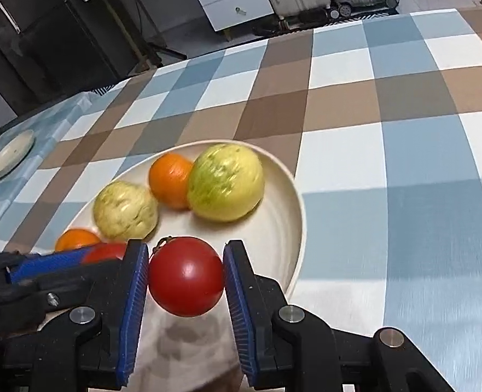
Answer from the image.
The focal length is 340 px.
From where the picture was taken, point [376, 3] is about 1325 millimetres away.
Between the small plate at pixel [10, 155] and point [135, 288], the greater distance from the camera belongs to the small plate at pixel [10, 155].
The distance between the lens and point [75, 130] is 480 millimetres.
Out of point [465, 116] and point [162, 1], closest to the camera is point [465, 116].
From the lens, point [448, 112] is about 218 millimetres away.
